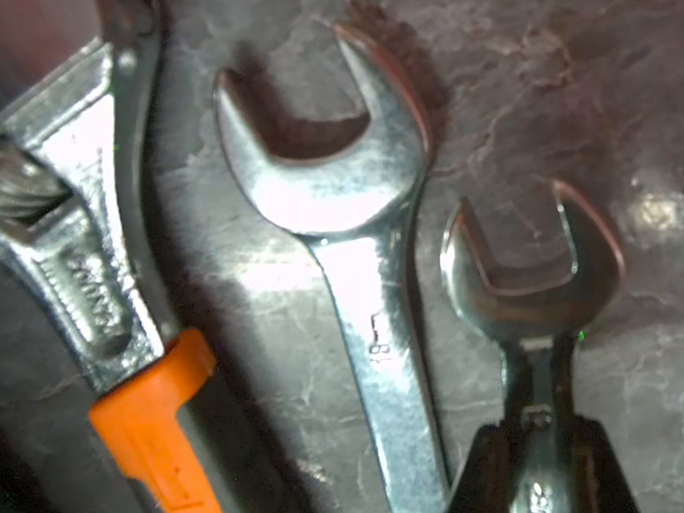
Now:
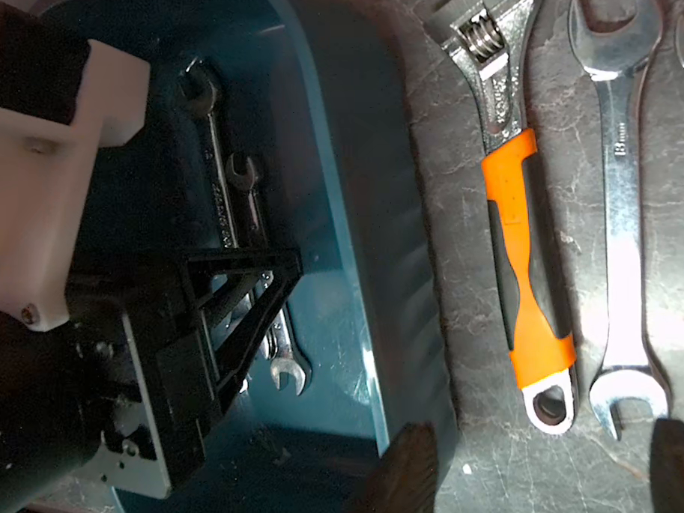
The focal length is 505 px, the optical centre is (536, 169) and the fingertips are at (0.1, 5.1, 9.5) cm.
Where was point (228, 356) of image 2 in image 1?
out of view
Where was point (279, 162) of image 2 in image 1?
out of view
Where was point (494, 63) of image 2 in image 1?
[60, 226]
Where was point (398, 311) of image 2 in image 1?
out of view
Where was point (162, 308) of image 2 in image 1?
out of view
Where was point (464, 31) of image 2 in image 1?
out of view
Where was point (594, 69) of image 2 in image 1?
[298, 226]
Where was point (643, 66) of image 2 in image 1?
[399, 211]
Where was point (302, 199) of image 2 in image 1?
out of view
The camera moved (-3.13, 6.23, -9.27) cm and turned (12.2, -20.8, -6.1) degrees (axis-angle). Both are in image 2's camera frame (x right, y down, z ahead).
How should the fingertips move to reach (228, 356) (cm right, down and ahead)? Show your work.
Same point in image 1: out of view, so can't triangulate
Depth by eye ~ 21.1 cm
Right of the camera ~ -12.9 cm
Down from the camera ~ 7.3 cm
Offset = (right, down, depth) - fingertips = (-12.9, 7.3, 21.1) - (0.1, 5.1, 9.5) = (-13.0, 2.2, 11.6) cm
Between the fingers? no
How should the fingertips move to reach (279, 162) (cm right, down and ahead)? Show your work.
Same point in image 1: out of view, so can't triangulate
Depth by eye ~ 25.4 cm
Right of the camera = (x - centre x) * depth / focal length = (279 - 536) * 25.4 / 505 = -12.9 cm
Down from the camera = (y - centre y) * depth / focal length = (162 - 169) * 25.4 / 505 = -0.4 cm
Offset = (right, down, depth) - fingertips = (-12.9, -0.4, 25.4) - (0.1, 5.1, 9.5) = (-13.0, -5.5, 15.9) cm
Between the fingers? no
